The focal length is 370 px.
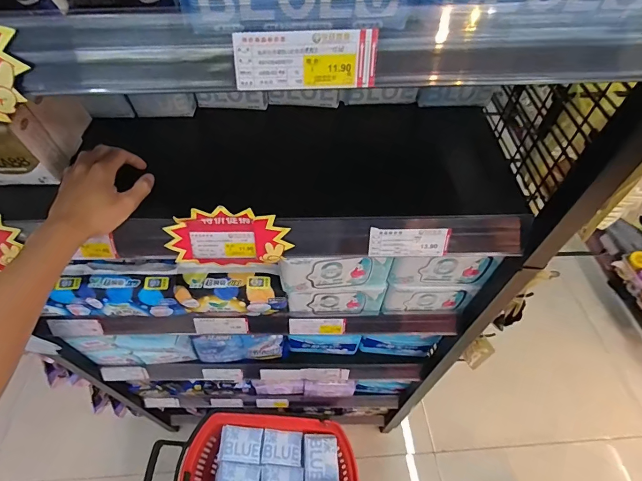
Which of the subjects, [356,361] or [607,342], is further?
[607,342]

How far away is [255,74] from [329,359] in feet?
2.318

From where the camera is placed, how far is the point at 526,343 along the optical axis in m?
1.811

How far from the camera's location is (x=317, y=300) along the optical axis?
23.39 inches

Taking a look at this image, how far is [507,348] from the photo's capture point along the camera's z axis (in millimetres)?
1862

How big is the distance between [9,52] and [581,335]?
6.581 feet

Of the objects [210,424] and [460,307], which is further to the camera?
[210,424]

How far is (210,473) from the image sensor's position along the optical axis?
1103 mm

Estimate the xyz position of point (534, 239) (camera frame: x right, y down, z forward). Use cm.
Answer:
(24.5, -0.1, 44.8)

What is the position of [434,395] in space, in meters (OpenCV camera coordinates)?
(0.580, 0.808, 1.969)

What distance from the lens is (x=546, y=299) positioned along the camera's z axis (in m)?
1.763

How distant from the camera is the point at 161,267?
21.75 inches

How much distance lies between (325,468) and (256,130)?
89.0 centimetres

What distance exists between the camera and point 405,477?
4.164ft

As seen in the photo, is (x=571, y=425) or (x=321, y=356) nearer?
(x=321, y=356)

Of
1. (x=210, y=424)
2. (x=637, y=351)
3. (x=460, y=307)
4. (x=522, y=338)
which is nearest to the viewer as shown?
(x=460, y=307)

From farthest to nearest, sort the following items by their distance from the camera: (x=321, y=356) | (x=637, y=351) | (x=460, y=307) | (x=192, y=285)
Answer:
(x=637, y=351), (x=321, y=356), (x=460, y=307), (x=192, y=285)

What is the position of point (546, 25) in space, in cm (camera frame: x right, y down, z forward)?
(18.4, -17.8, 32.0)

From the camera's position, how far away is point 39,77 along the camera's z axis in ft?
0.875

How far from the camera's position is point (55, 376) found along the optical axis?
88.2cm

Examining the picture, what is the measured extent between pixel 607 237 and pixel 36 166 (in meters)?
2.044

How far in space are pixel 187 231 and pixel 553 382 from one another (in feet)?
6.145

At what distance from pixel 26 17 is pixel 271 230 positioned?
28.2cm
